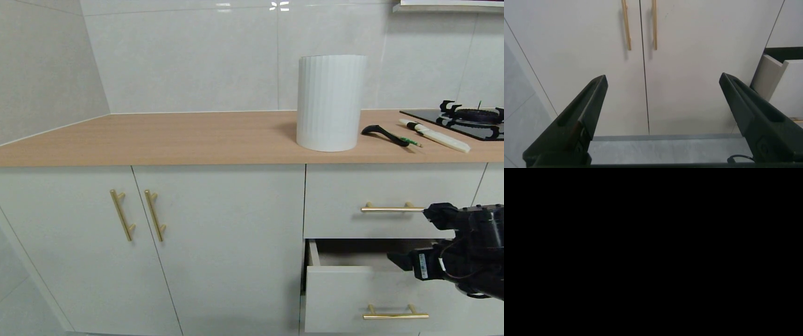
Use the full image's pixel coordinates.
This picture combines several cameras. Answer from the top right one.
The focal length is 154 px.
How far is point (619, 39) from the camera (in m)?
0.452
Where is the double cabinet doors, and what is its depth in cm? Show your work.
Pixel: (691, 70)
Edges: (532, 67), (756, 67)
Span in the image = 756 - 532 = 224 px
Real span ~ 75.0 cm
Distance = focal length * real span / span in the image = 154 * 75.0 / 224 = 51.6 cm
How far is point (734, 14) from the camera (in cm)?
41.5
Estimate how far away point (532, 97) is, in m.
0.549
